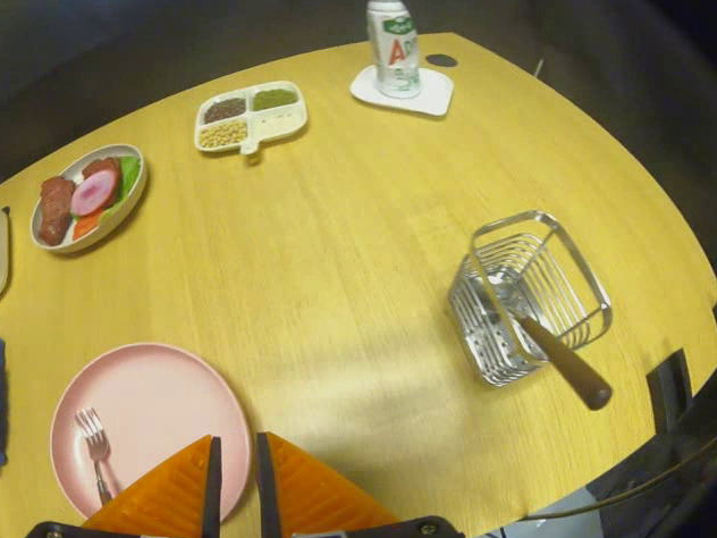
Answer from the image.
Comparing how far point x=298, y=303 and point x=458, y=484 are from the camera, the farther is point x=298, y=303.
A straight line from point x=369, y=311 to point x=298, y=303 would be 5.7 centimeters long.
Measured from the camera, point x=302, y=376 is 25.6 centimeters away.
